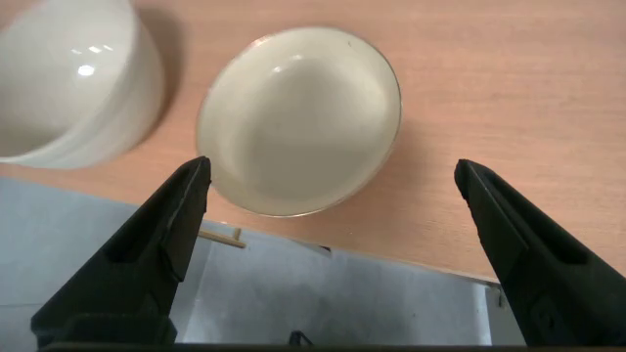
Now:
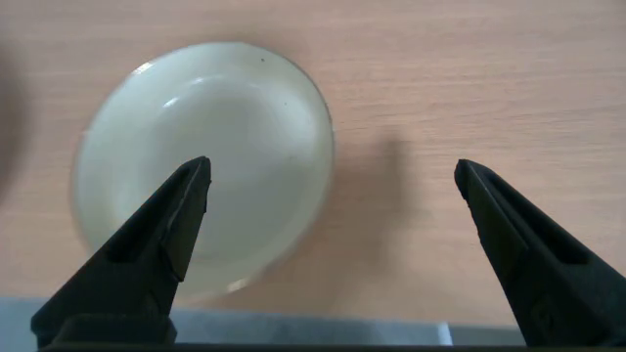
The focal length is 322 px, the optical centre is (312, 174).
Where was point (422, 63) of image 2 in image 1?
[492, 57]
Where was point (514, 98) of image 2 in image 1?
[578, 95]
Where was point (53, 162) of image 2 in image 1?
[182, 110]
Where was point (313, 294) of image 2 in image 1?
[365, 232]
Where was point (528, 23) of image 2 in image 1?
[613, 26]
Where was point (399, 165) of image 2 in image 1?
[455, 143]
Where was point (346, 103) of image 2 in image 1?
[417, 86]
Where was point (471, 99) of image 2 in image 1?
[534, 93]
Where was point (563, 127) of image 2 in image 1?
[625, 126]
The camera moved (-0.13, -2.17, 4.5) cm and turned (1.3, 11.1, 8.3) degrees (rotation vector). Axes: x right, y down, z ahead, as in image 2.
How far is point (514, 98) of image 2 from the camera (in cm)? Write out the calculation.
Match in image 1: (578, 95)
Lens distortion: small
With the camera's turn undone = (578, 95) rotated by (-1.3, -11.1, -8.3) degrees = (474, 83)
Shift in x = 474 - 514 = -40 px
Pixels from centre = 474 - 312 = 162 px
Depth = (focal length × move right - pixels from centre × move ahead) / shift = (322 × (-0.13) - 162 × 4.5) / (-40) = (-41.86 - 729) / (-40) = -770.86 / (-40) = 19.3 cm
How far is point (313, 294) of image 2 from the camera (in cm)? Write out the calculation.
Match in image 1: (365, 232)
Lens distortion: small
With the camera's turn undone = (365, 232) rotated by (-1.3, -11.1, -8.3) degrees = (311, 235)
Shift in y = 235 - 294 = -59 px
Pixels from centre = 235 - 174 = 61 px
Depth = (focal length × move down - pixels from centre × move ahead) / shift = (322 × (-2.17) - 61 × 4.5) / (-59) = (-698.74 - 274.5) / (-59) = -973.24 / (-59) = 16.5 cm
